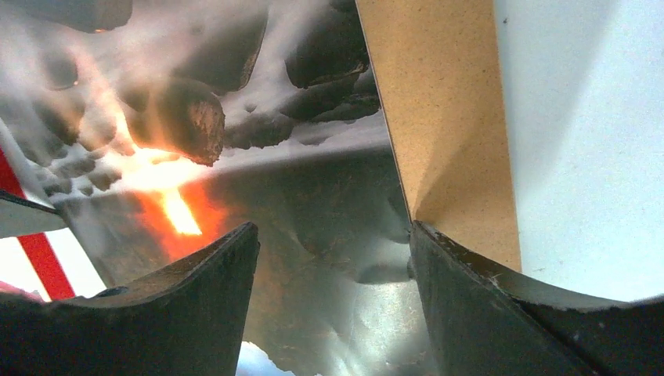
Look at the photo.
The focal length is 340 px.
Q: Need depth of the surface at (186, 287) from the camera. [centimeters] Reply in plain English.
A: Estimated at 7.9 cm.
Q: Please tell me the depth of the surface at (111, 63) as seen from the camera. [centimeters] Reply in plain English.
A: About 18.5 cm from the camera.
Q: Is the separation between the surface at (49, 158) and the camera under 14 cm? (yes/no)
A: No
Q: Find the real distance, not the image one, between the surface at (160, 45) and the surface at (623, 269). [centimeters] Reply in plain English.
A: My estimate is 22.2 cm.
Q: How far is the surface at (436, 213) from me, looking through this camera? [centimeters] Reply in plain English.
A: Roughly 14.3 cm from the viewpoint.
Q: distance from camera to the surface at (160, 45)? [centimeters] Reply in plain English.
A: 16.6 cm from the camera.
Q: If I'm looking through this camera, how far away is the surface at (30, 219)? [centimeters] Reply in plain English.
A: About 27.8 cm.
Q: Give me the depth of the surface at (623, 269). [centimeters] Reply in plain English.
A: 12.2 cm, roughly.
